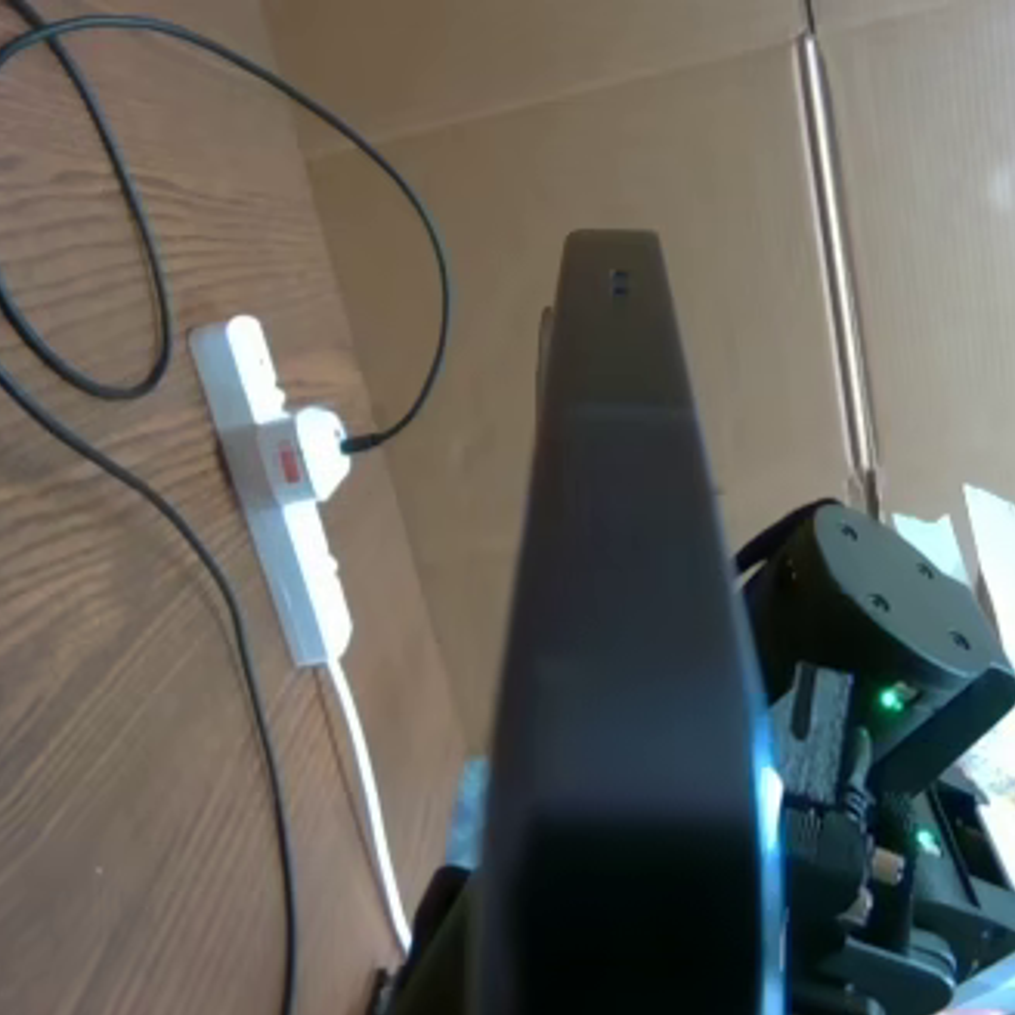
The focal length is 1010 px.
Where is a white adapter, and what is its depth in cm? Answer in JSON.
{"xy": [280, 447], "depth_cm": 55.4}
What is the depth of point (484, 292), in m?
0.911
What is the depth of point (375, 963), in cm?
62.9
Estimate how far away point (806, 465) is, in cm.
93.6
